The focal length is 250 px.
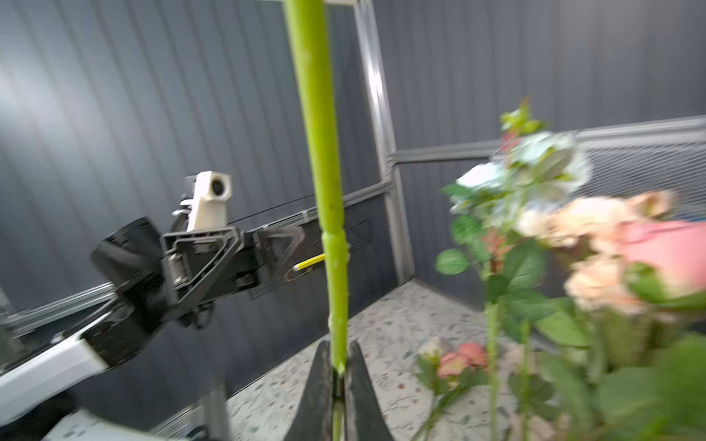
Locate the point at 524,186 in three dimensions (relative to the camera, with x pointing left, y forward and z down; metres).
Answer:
(-0.200, 0.270, -0.031)

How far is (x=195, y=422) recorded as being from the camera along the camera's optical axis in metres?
0.636

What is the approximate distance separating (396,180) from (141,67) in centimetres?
79.7

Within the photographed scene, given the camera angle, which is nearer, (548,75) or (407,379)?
(548,75)

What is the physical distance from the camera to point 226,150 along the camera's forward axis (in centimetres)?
66.6

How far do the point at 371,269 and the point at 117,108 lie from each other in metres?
0.862

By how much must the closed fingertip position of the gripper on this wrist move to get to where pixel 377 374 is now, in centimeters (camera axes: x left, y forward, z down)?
(-9.2, 54.8, 33.2)

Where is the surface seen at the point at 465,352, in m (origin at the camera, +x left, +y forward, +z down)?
(-0.293, 0.584, 0.300)

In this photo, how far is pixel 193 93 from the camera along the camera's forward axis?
0.613m

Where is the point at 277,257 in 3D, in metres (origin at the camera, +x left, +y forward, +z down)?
(0.082, 0.313, 0.048)

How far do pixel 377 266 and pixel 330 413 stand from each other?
3.138ft

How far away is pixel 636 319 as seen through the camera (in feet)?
0.578

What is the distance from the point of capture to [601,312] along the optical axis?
206 mm

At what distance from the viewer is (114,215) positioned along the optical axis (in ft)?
1.827

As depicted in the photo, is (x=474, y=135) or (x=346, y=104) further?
(x=346, y=104)

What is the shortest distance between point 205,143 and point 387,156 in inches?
23.91

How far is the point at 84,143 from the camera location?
0.518 m

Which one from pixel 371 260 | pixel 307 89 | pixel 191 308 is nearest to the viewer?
pixel 307 89

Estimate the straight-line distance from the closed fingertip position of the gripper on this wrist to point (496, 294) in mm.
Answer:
232

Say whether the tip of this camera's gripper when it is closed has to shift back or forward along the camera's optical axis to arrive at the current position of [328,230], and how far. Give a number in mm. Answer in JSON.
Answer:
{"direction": "back", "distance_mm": 39}

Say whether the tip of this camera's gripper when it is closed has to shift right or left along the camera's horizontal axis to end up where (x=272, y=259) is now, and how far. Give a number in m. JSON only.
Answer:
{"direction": "left", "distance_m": 0.088}

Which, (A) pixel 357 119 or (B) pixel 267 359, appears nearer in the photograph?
(B) pixel 267 359

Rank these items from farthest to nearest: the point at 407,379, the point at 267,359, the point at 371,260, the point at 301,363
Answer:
the point at 371,260, the point at 267,359, the point at 301,363, the point at 407,379

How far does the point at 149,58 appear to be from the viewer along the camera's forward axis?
56.2 centimetres

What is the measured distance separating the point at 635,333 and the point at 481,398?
470 millimetres

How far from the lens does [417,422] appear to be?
51.8 centimetres
